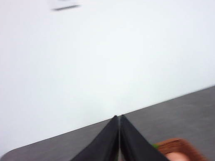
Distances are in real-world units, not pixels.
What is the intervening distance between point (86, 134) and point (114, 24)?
0.448m

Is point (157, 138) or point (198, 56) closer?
point (157, 138)

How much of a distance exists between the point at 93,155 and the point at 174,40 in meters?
0.790

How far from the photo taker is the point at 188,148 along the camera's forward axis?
0.496m

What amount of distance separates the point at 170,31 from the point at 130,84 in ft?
0.911

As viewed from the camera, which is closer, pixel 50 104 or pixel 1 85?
pixel 1 85

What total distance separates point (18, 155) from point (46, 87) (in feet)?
0.897

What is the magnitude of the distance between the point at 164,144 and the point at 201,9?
59.2cm

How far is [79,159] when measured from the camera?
0.077m

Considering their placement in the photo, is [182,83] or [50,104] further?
[182,83]

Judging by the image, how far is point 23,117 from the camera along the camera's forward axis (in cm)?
73.8

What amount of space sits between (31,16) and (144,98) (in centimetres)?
54.7

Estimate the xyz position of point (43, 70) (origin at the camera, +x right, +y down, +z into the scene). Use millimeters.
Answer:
(-234, -38, 706)

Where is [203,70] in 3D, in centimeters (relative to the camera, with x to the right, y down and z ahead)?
(45.5, -4.8, 86.7)

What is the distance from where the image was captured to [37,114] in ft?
2.451

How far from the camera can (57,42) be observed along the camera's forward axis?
69.1 centimetres

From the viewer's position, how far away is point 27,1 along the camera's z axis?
0.639 m

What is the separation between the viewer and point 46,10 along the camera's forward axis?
2.154 ft

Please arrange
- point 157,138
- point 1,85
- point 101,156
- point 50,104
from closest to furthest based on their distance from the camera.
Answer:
1. point 101,156
2. point 157,138
3. point 1,85
4. point 50,104

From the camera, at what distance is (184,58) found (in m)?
0.822

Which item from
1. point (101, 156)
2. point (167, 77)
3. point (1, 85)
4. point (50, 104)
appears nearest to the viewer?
point (101, 156)

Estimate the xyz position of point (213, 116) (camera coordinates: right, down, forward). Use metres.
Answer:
(0.391, 0.135, 0.685)

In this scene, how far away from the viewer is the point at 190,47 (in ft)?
2.666
